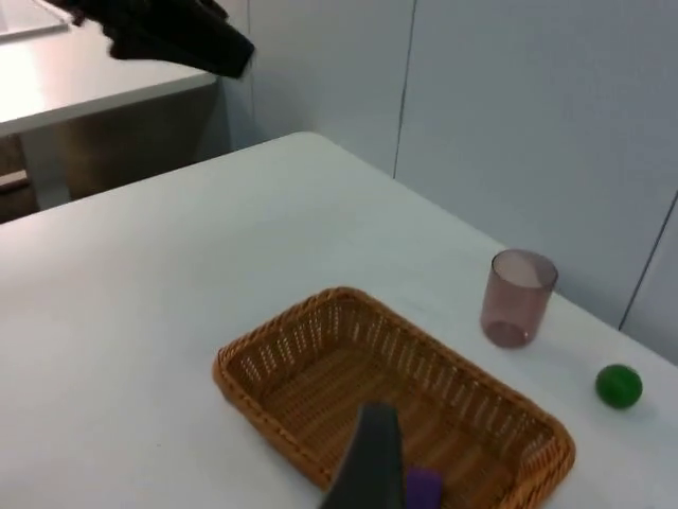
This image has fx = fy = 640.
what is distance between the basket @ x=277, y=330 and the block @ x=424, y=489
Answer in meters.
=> 0.211 m
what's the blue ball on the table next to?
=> the ball is green, by the cup
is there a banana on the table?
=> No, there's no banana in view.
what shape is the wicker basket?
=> It's a rectangle with rounded corners.
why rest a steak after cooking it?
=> Resting lets the meat hold on to more of its juices when you cut it.
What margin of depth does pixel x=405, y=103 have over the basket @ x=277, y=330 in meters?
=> 0.305 m
